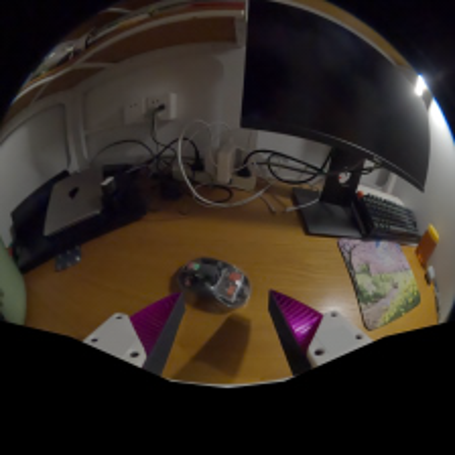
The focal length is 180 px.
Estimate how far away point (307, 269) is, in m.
0.271
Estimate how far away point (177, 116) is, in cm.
45.3
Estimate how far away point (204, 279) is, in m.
0.216
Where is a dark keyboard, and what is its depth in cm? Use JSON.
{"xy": [376, 216], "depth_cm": 31.4}
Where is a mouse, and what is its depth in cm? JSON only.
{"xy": [224, 281], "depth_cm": 21.5}
